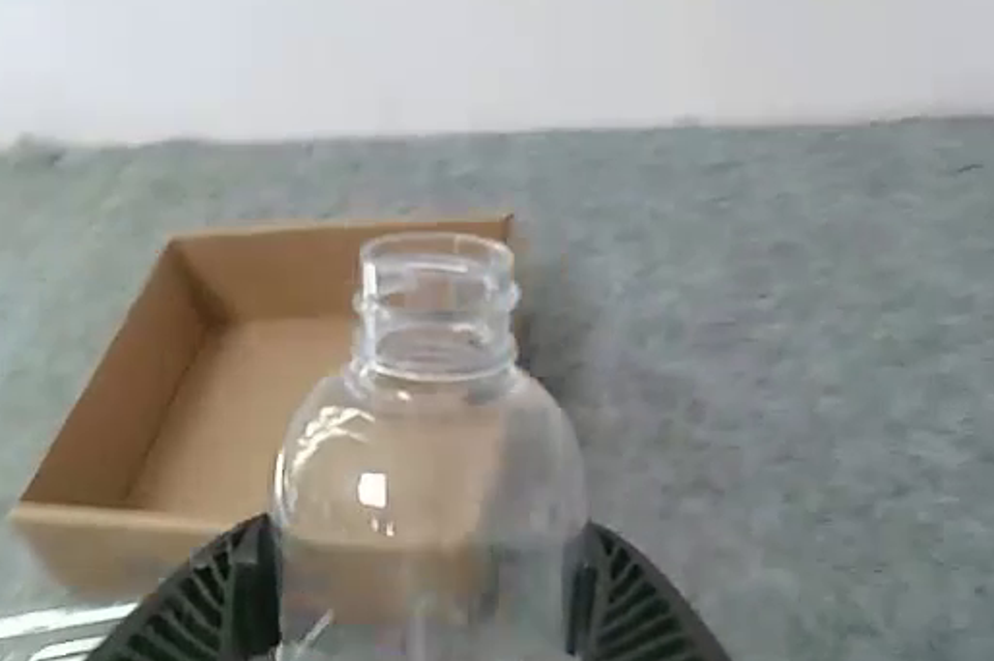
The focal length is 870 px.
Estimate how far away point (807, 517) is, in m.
0.29
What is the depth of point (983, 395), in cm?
30.6
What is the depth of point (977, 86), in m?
0.40
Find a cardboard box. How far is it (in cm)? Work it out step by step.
Pixel: (159, 462)
Edge pixels: (46, 563), (355, 222)
Size in the image = sqrt((355 - 46)**2 + (563 - 222)**2) = 460 px
Real size ~ 17.9 cm
Depth = focal length * real size / size in the image = 870 * 17.9 / 460 = 33.9 cm
